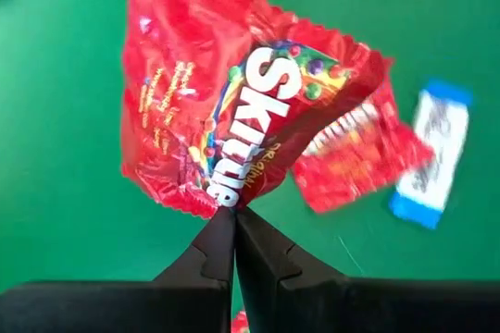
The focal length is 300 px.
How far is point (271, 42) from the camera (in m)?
0.075
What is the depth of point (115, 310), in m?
0.035
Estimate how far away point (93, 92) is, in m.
0.213
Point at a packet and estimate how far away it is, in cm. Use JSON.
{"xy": [244, 77], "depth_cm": 7.8}
